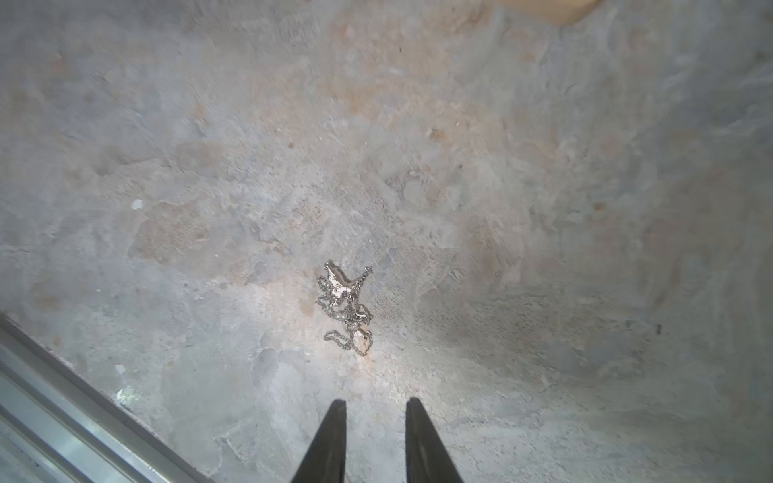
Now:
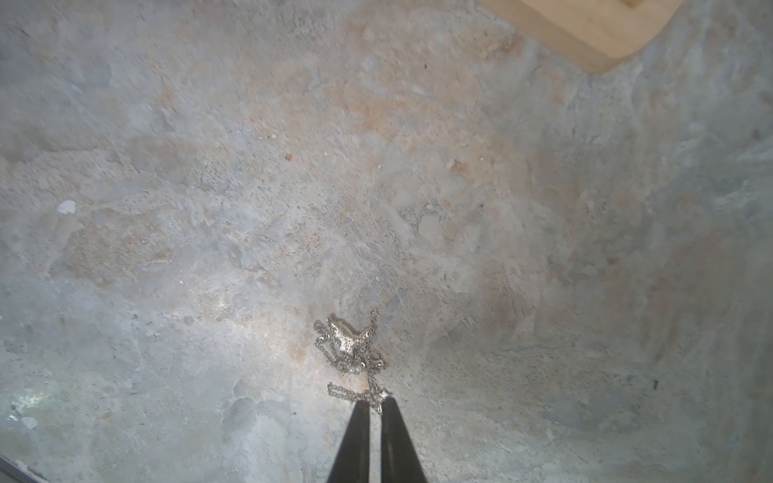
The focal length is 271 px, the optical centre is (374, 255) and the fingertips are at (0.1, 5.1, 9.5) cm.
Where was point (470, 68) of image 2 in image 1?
[441, 43]
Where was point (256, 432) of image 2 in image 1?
[279, 377]
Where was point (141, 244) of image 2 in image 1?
[187, 228]
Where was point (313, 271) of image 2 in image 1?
[316, 238]
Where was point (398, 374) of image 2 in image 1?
[393, 325]
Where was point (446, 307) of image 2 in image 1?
[433, 262]
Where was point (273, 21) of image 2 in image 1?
[273, 36]
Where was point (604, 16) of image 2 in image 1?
out of view
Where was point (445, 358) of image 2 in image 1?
[436, 309]
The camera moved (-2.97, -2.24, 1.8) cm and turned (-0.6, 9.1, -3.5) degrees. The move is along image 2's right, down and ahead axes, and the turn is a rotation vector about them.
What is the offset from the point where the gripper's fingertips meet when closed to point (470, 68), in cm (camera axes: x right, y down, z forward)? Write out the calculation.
Match in image 1: (441, 43)
Lens distortion: small
Without the rotation = (441, 43) rotated by (0.6, -9.1, 3.5) degrees = (410, 48)
Shift in x = 410 − 470 = -60 px
Pixels from centre = 410 − 374 = 36 px
Depth = (focal length × move right − pixels from centre × move ahead) / shift = (271 × (-2.97) − 36 × 1.8) / (-60) = (-804.87 − 64.8) / (-60) = -869.67 / (-60) = 14.5 cm
Right of the camera ≈ 5.1 cm
Down from the camera ≈ -9.4 cm
Offset = (right, down, depth) − fingertips = (5.1, -9.4, 14.5) − (0.1, 5.1, 9.5) = (5.0, -14.5, 5.0) cm
Is that point where the fingertips would close? no
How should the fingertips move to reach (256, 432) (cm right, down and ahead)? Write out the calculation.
Match in image 1: (279, 377)
Lens distortion: small
Without the rotation = (279, 377) rotated by (0.6, -9.1, 3.5) degrees = (220, 375)
Shift in y = 375 − 432 = -57 px
Pixels from centre = 375 − 255 = 120 px
Depth = (focal length × move down − pixels from centre × move ahead) / shift = (271 × (-2.24) − 120 × 1.8) / (-57) = (-607.04 − 216) / (-57) = -823.04 / (-57) = 14.4 cm
Right of the camera ≈ -6.3 cm
Down from the camera ≈ 8.8 cm
Offset = (right, down, depth) − fingertips = (-6.3, 8.8, 14.4) − (0.1, 5.1, 9.5) = (-6.4, 3.7, 4.9) cm
Is that point where the fingertips would close? no
